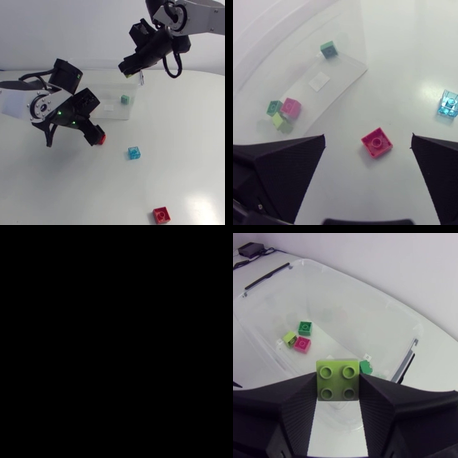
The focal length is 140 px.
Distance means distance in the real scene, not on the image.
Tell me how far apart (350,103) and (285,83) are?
0.12 metres

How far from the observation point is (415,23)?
289 mm

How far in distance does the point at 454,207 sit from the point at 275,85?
18.6 cm

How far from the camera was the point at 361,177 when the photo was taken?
0.628 ft

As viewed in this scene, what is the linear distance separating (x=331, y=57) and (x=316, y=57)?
0.03m

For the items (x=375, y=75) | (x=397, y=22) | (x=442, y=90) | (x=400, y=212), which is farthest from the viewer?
(x=397, y=22)

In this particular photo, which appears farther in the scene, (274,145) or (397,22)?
(397,22)

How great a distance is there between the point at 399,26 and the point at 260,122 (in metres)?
0.37

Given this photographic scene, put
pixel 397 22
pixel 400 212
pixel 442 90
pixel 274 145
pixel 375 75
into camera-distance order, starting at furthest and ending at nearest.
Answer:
pixel 397 22
pixel 375 75
pixel 442 90
pixel 400 212
pixel 274 145

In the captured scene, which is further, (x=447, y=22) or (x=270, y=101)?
(x=447, y=22)

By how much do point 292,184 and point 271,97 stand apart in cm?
11.8

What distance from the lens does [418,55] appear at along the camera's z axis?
24.3 cm

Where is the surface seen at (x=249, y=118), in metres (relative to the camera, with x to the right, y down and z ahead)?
(-0.118, 0.009, 0.144)

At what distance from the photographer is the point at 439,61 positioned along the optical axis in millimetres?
221

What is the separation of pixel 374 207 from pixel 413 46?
31.6 cm

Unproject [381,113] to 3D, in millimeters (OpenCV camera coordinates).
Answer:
(57, 2, 221)

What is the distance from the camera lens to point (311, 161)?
90 millimetres

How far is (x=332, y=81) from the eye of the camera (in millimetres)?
222

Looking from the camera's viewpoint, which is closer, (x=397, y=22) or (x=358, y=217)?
(x=358, y=217)

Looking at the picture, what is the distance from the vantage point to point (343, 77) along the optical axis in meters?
0.23

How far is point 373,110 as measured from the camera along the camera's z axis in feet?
0.75

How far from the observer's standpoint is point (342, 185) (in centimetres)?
19.5

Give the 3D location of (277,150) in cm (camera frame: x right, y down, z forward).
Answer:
(-3.2, 1.8, 5.9)
